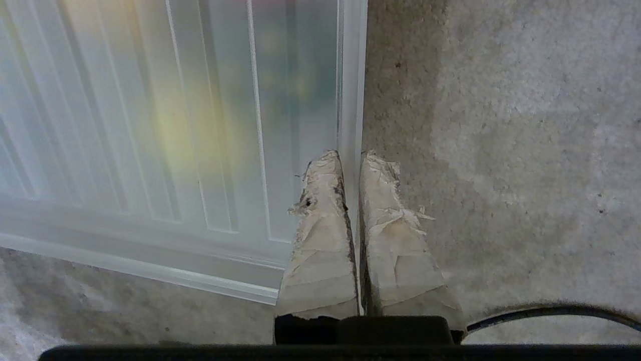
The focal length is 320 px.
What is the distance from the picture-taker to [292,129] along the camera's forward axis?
20.6 centimetres

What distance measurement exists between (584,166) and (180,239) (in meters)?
0.29

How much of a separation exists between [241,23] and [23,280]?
0.45 meters

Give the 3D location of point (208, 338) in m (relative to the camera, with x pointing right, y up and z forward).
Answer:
(-0.124, -0.175, 0.356)

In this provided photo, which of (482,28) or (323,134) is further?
(323,134)

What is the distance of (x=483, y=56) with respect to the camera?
0.16 meters

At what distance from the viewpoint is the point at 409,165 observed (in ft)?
0.66

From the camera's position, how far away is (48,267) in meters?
0.38

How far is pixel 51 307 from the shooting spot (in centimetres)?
42.2

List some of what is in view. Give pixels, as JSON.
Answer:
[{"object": "flat ribbed clear lid", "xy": [150, 126]}]

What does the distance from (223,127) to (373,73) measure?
0.345ft

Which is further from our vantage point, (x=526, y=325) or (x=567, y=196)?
(x=526, y=325)

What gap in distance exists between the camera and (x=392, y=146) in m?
0.20

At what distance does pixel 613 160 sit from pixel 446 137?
0.278 feet

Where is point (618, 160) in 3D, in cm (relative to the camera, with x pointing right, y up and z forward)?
(15.6, 1.1, 16.7)

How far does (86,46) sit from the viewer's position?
214 mm

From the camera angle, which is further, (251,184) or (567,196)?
(251,184)

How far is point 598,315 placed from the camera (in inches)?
8.42
